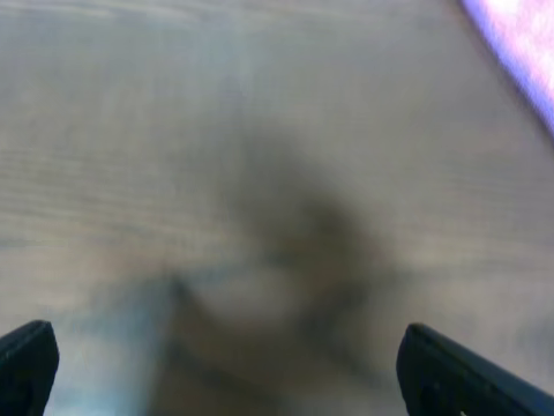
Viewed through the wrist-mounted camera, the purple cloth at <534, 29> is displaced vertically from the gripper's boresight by 7.1 centimetres up.
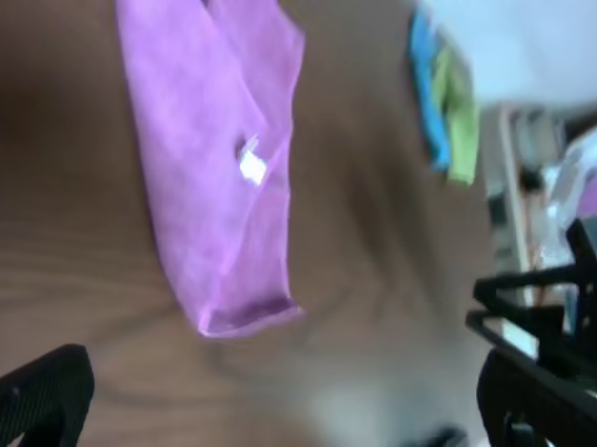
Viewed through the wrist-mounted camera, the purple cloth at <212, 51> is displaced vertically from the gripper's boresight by 5.6 centimetres up.
